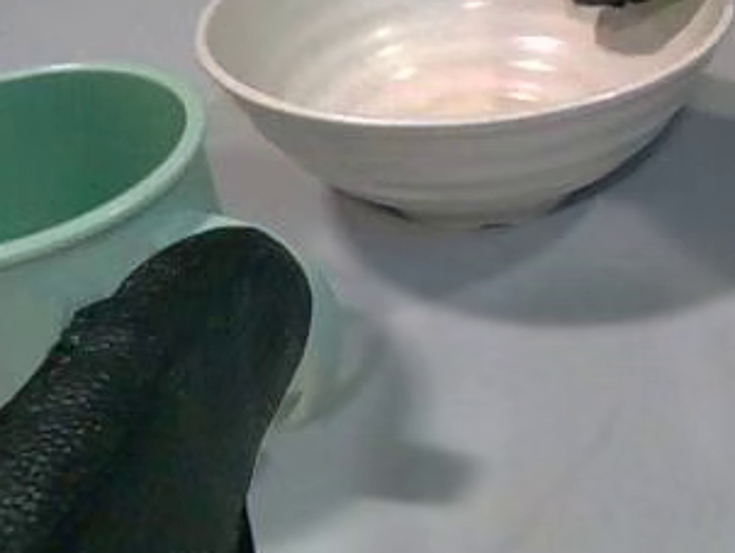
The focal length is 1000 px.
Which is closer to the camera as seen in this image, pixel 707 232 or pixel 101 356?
pixel 101 356

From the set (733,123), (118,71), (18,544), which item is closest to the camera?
(18,544)

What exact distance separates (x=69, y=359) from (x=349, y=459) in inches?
6.88

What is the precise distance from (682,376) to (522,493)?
2.09 inches

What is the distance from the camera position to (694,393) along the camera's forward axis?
0.782 ft

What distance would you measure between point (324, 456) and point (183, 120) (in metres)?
0.085

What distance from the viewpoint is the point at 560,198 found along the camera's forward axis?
12.20 inches

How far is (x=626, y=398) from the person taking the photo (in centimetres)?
24.2

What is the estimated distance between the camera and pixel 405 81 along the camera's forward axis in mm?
354

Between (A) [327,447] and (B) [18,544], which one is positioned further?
(A) [327,447]

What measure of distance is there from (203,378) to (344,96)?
27.8 centimetres

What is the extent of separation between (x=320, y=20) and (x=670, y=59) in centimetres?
12.2

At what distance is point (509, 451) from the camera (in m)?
0.235

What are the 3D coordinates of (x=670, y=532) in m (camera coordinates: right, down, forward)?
(0.065, 0.055, 0.209)

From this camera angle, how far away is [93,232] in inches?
7.73

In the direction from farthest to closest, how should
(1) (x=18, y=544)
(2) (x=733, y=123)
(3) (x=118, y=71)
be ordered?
(2) (x=733, y=123) > (3) (x=118, y=71) > (1) (x=18, y=544)

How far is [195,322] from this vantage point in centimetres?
8.0

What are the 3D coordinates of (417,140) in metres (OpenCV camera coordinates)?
(0.013, -0.035, 0.254)

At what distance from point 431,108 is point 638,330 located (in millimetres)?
127

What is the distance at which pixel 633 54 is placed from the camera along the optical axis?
0.322m

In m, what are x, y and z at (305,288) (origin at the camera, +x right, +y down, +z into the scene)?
(-0.006, 0.001, 0.111)

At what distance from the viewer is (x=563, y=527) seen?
21.6cm

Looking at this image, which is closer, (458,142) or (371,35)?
(458,142)
